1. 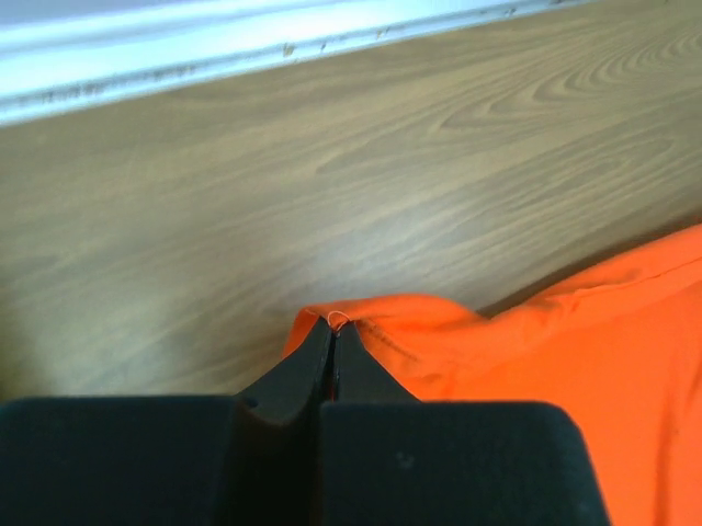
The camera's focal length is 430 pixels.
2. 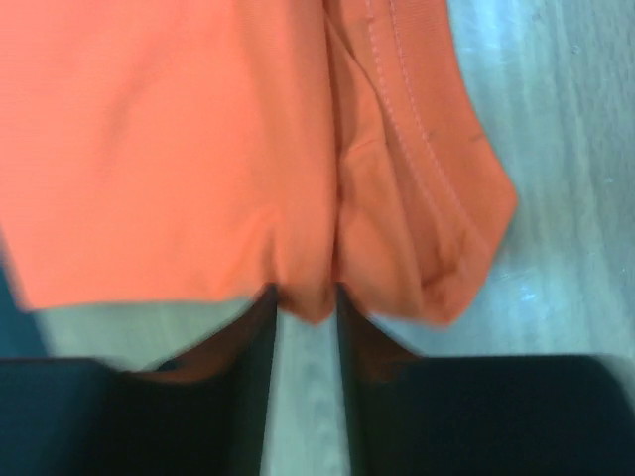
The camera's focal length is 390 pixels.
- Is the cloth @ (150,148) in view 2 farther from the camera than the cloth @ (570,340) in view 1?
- no
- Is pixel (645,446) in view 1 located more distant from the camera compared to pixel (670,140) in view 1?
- no
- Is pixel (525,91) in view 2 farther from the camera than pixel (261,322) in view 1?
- no
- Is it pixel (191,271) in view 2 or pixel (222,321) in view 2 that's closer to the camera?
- pixel (191,271) in view 2
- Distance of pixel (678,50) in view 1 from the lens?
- roughly 15.7 inches
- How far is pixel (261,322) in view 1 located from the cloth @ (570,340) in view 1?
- roughly 8.9 inches
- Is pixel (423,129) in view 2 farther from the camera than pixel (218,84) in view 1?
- no
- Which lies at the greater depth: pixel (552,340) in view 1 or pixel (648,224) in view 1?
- pixel (648,224) in view 1
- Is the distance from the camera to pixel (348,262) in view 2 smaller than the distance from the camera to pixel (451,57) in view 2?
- no
